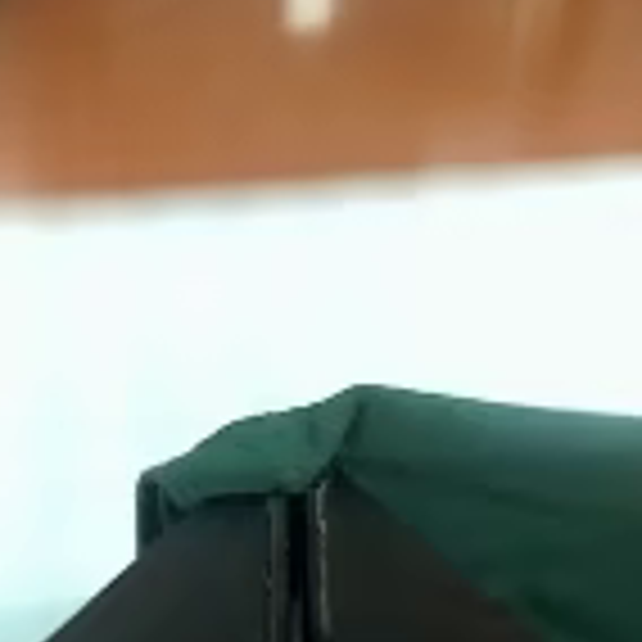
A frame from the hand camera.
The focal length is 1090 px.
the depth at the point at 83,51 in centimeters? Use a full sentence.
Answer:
The point at 83,51 lies at roughly 104.8 cm from the camera.
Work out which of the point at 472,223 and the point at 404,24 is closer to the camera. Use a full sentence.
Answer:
Measured from the camera, the closer of the point at 472,223 and the point at 404,24 is the point at 472,223.
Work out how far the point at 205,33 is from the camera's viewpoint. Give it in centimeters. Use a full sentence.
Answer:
The depth of the point at 205,33 is 107.2 cm.
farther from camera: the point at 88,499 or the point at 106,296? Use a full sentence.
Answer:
Measured from the camera, the farther of the point at 88,499 and the point at 106,296 is the point at 106,296.
